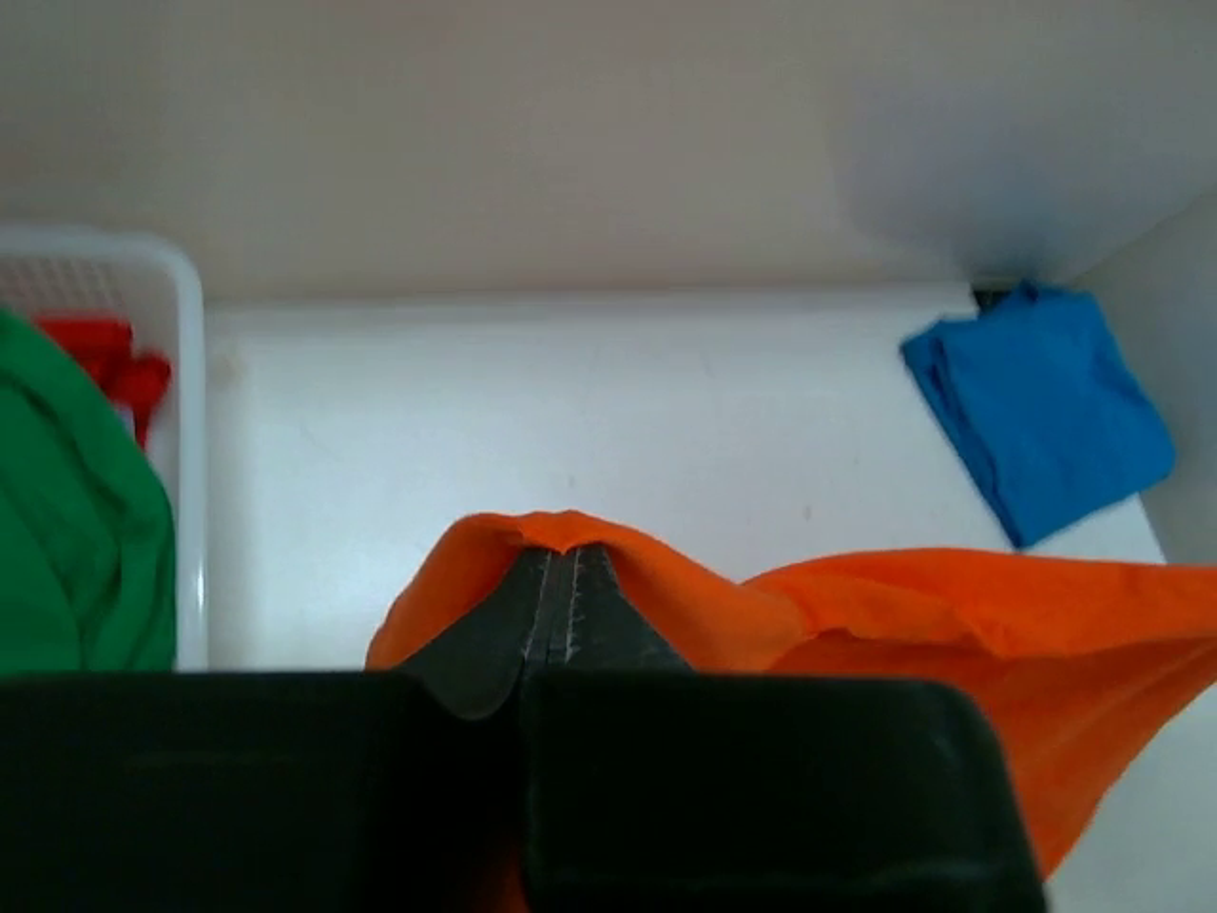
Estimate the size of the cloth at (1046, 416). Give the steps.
Physical span ~ 21.7 cm
Endpoints: (989, 313), (1099, 509)
Apparent span = sqrt((1099 - 989)**2 + (509 - 313)**2) = 225 px
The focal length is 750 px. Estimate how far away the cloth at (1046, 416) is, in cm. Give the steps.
Distance = focal length * physical span / apparent span = 750 * 21.7 / 225 = 72.3 cm
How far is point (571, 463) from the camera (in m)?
0.580
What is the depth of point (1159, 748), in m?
0.654
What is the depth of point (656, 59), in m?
0.422
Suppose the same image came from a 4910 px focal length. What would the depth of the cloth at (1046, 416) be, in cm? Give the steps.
Distance = focal length * physical span / apparent span = 4910 * 21.7 / 225 = 473.5 cm
